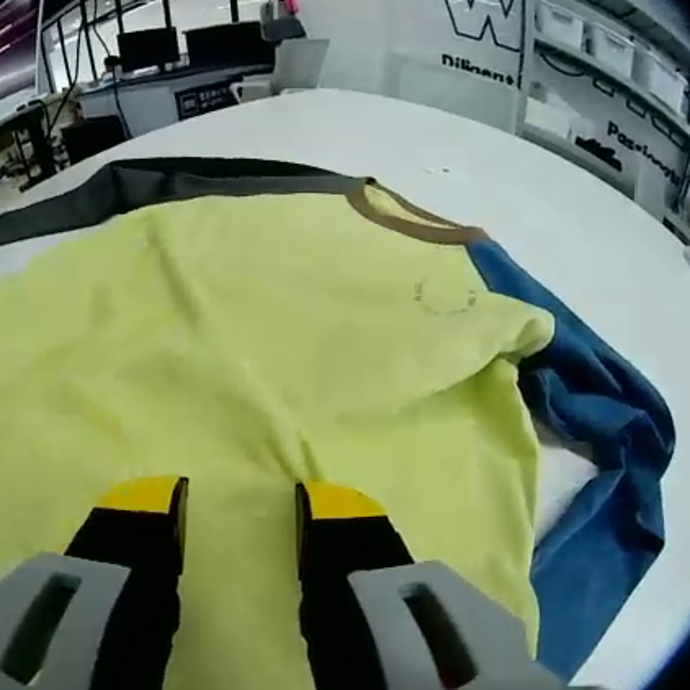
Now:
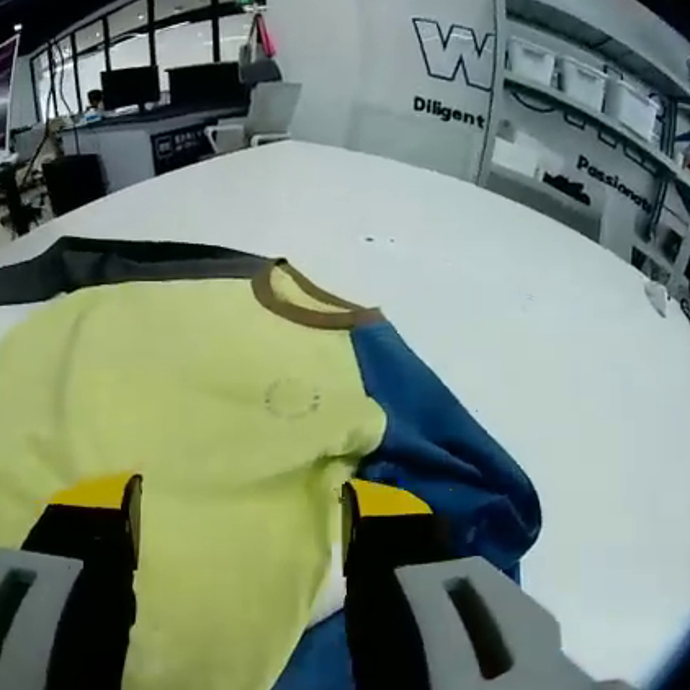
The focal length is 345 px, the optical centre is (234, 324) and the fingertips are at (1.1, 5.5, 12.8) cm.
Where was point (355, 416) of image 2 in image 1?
[522, 310]
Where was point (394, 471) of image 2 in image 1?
[553, 379]
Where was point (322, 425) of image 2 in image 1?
[486, 326]
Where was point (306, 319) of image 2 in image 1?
[415, 233]
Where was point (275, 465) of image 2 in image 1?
[444, 370]
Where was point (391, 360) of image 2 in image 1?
[515, 274]
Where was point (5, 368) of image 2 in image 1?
[67, 287]
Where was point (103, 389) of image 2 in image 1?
[203, 300]
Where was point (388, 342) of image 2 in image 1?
[504, 258]
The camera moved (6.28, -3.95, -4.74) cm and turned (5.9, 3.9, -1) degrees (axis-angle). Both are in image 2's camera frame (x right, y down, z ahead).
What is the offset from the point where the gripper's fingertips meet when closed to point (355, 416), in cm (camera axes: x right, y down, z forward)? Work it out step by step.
In image 1: (522, 310)
Lens distortion: too large to triangulate
Estimated depth ≈ 18.3 cm
Right of the camera ≈ 6.9 cm
Down from the camera ≈ 5.2 cm
Offset = (right, down, depth) - fingertips = (6.9, 5.2, 18.3) - (1.1, 5.5, 12.8) = (5.8, -0.3, 5.5) cm
Would closing now pinch that exact spot? no
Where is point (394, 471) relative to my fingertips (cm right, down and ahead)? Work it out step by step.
In image 1: (553, 379)
Lens distortion: too large to triangulate
Estimated depth ≈ 16.6 cm
Right of the camera ≈ 9.0 cm
Down from the camera ≈ 8.3 cm
Offset = (right, down, depth) - fingertips = (9.0, 8.3, 16.6) - (1.1, 5.5, 12.8) = (7.9, 2.8, 3.8) cm
Would closing now pinch that exact spot? no
